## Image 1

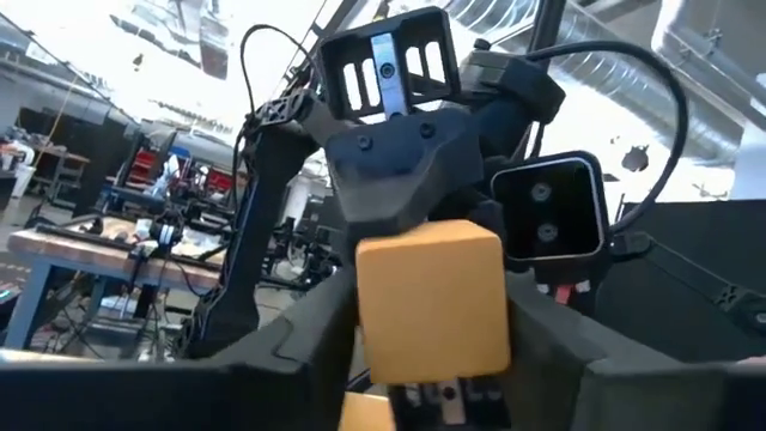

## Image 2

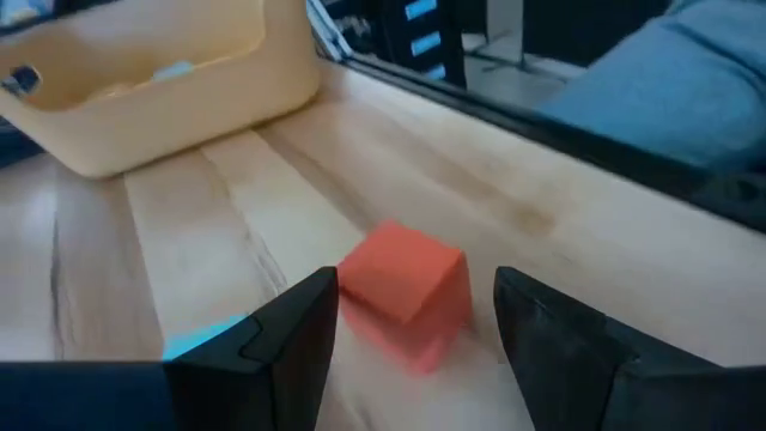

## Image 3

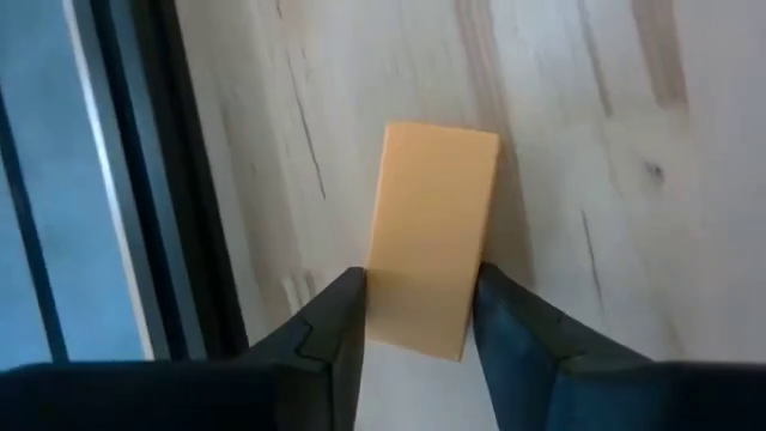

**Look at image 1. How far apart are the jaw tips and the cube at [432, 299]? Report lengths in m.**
About 0.027 m from the cube at [432, 299].

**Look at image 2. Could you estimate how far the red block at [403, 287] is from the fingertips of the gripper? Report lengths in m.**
Distance is 0.008 m.

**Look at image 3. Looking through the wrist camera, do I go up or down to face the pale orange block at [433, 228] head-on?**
Move up in the image.

